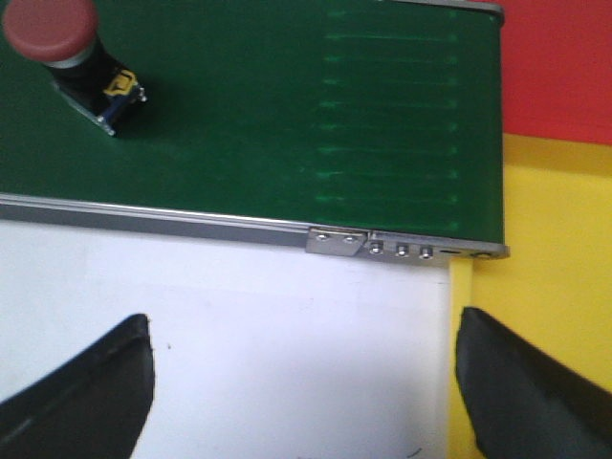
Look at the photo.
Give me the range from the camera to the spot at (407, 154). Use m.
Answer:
Around 0.271 m.
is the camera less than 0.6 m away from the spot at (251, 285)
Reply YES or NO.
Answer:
YES
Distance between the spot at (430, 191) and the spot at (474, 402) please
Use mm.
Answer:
I'd say 174 mm.
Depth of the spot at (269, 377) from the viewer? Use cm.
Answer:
30.2 cm or so.
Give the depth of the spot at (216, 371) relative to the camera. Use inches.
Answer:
Looks like 11.9 in.
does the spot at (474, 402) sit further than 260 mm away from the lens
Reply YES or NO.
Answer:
NO
